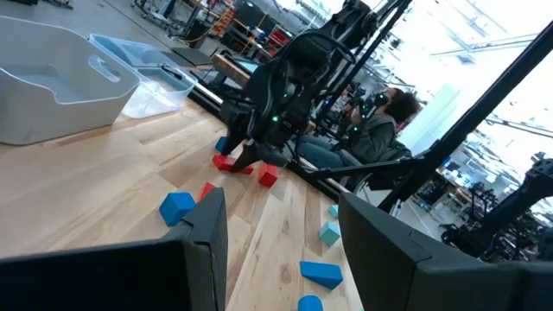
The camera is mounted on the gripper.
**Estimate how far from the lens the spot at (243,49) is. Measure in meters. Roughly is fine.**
4.3

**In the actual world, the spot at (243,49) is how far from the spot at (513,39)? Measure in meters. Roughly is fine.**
3.6

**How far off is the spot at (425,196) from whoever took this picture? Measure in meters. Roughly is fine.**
4.2

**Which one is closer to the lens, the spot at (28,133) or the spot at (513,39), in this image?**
spot at (28,133)

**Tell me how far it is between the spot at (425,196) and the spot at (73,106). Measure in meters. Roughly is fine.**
4.6

